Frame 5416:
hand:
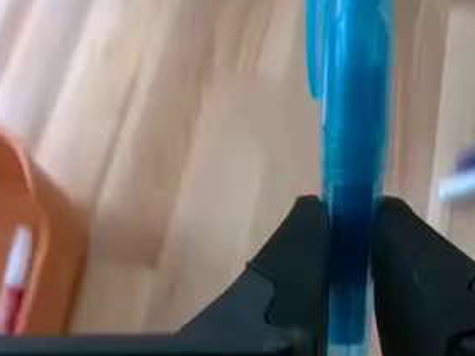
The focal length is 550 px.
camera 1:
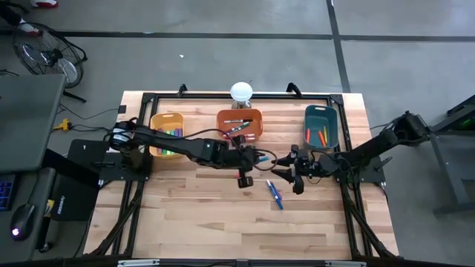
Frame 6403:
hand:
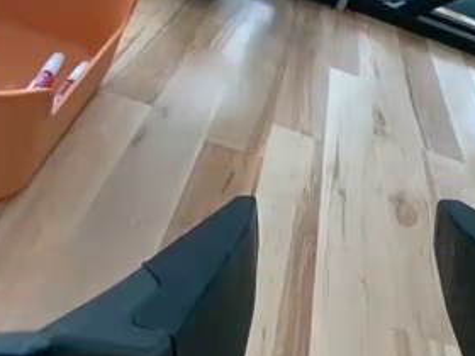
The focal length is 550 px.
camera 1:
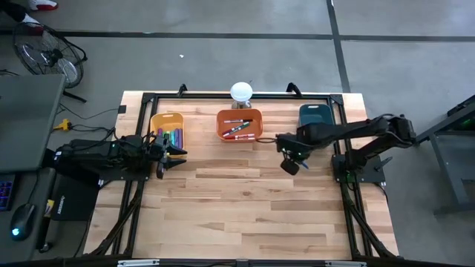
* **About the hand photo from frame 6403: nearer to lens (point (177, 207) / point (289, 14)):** Point (177, 207)
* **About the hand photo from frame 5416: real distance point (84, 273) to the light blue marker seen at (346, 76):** 10 inches
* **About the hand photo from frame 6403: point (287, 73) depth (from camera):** 20 inches
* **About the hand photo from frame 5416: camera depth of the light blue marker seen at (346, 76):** 4 inches
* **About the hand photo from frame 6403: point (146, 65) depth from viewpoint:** 18 inches
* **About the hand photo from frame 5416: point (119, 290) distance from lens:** 12 inches
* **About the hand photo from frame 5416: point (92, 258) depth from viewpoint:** 12 inches
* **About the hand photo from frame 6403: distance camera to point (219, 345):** 3 inches
